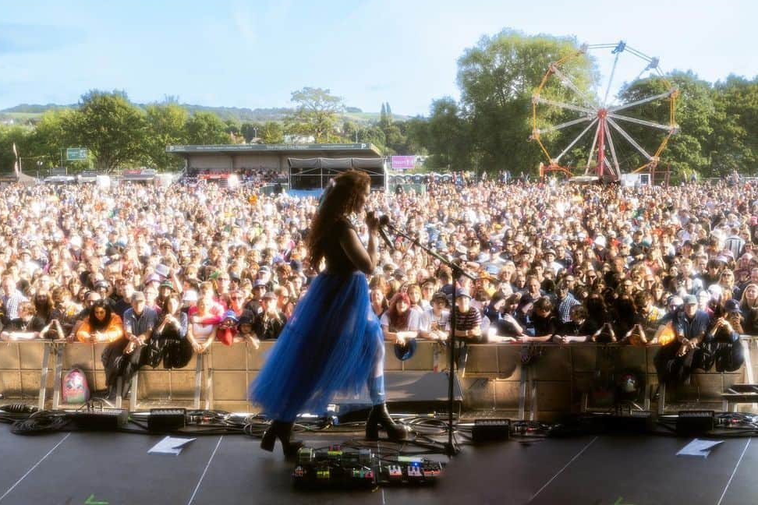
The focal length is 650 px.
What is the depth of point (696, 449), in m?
3.287
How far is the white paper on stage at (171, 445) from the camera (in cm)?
344.3
